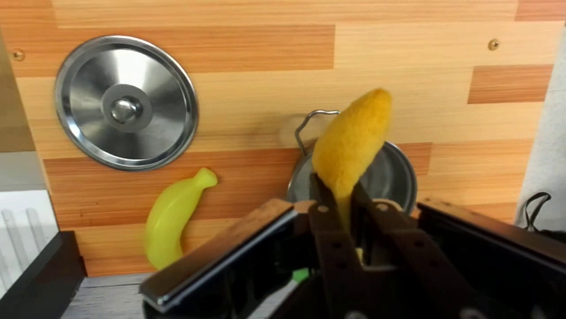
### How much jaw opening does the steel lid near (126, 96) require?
Best guess: 9.9 cm.

